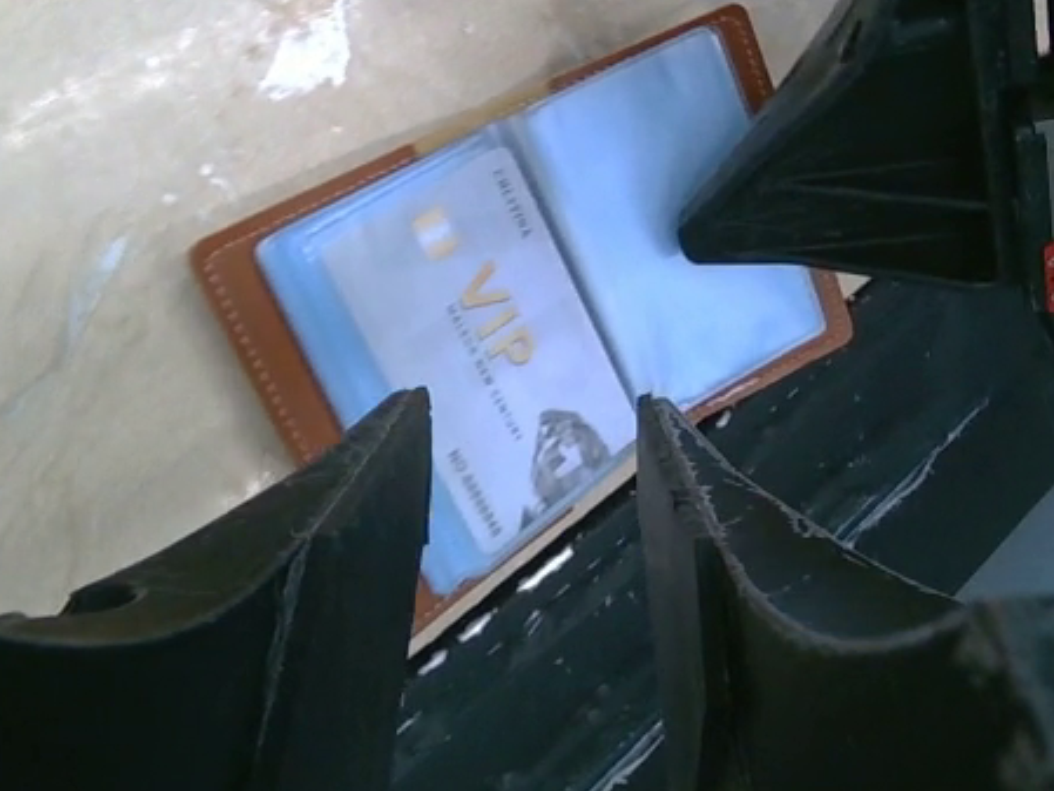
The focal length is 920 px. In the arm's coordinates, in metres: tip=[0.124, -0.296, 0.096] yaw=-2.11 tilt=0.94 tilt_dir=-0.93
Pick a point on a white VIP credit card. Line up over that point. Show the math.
White VIP credit card: at (454, 280)
Going straight down, the gripper lands at: (393, 368)
Error right in the image: about 0.014 m
Error up in the image: about 0.021 m
Image right, in the arm's axes = (cos(yaw), sin(yaw)) = (cos(-2.11), sin(-2.11)) = (-0.513, -0.858)
Image up, in the arm's axes = (-sin(yaw), cos(yaw)) = (0.858, -0.513)
Move = error right * image right + error up * image up = 0.014 * (-0.513, -0.858) + 0.021 * (0.858, -0.513) = (0.011, -0.023) m
Goal = tip + move = (0.124, -0.296) + (0.011, -0.023) = (0.135, -0.319) m
Distance to move = sqrt(0.011^2 + (-0.023)^2) = 0.025 m
Lined up to begin with (within 0.02 m)? 0.025 >= 0.02, so no
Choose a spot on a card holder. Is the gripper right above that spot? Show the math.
Card holder: at (609, 144)
Going straight down, the gripper lands at: (393, 368)
Error right in the image: about 0.052 m
Error up in the image: about 0.055 m
Image right, in the arm's axes = (cos(yaw), sin(yaw)) = (cos(-2.11), sin(-2.11)) = (-0.513, -0.858)
Image up, in the arm's axes = (-sin(yaw), cos(yaw)) = (0.858, -0.513)
Move = error right * image right + error up * image up = 0.052 * (-0.513, -0.858) + 0.055 * (0.858, -0.513) = (0.021, -0.073) m
Goal = tip + move = (0.124, -0.296) + (0.021, -0.073) = (0.145, -0.369) m
Distance to move = sqrt(0.021^2 + (-0.073)^2) = 0.076 m
Lined up (within 0.02 m)? 0.076 >= 0.02, so no
